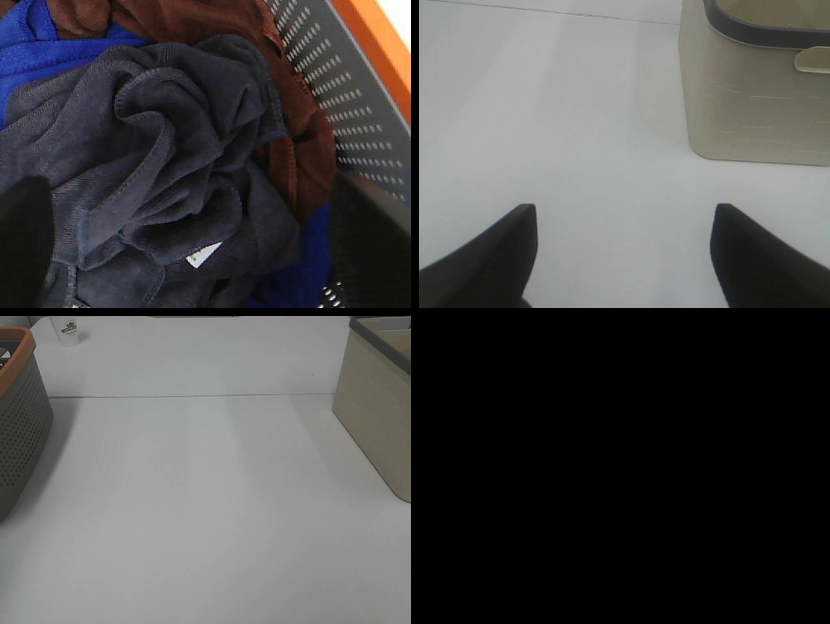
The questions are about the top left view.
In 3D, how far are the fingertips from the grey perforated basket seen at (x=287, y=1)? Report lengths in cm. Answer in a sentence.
The gap from the gripper tips to the grey perforated basket seen at (x=287, y=1) is around 18.4cm.
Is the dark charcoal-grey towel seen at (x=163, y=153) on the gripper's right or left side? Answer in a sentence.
With respect to the fingers, the dark charcoal-grey towel seen at (x=163, y=153) is located on the left.
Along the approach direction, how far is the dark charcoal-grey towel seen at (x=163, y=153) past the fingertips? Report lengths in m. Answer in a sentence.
The approach depth from the fingertips to the dark charcoal-grey towel seen at (x=163, y=153) is about 0.131m.
